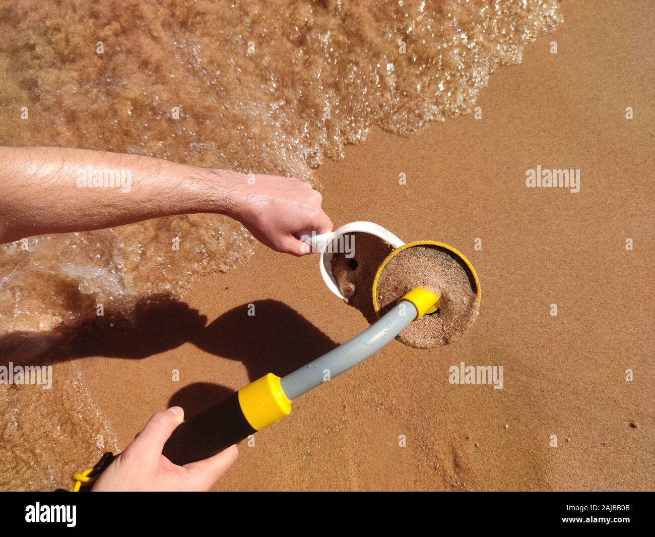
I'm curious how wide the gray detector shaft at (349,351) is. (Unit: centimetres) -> 2.7
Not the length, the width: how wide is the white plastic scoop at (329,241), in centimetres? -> 10.1
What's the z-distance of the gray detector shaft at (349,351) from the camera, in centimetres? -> 71.4
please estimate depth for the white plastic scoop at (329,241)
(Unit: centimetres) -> 84.6
